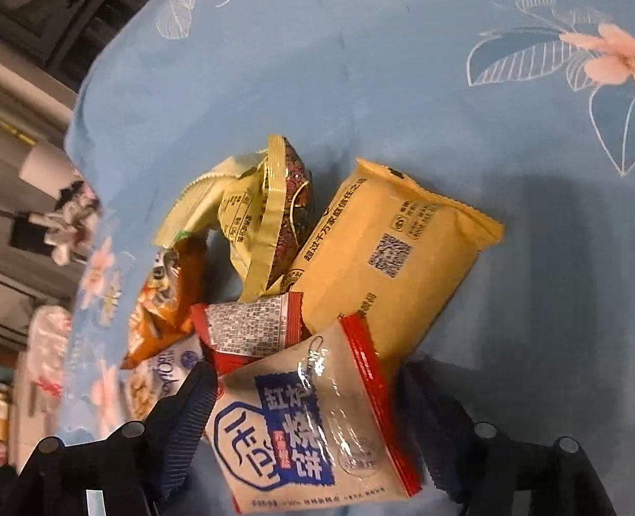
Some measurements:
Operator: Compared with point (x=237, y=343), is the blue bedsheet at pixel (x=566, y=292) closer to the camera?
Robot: Yes
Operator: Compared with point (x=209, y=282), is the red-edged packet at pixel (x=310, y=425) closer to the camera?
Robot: Yes
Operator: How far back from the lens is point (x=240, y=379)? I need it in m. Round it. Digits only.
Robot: 0.12
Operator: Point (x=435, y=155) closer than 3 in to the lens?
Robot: No
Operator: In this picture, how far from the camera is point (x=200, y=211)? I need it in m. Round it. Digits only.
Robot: 0.16
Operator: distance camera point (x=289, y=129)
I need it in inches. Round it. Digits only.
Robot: 9
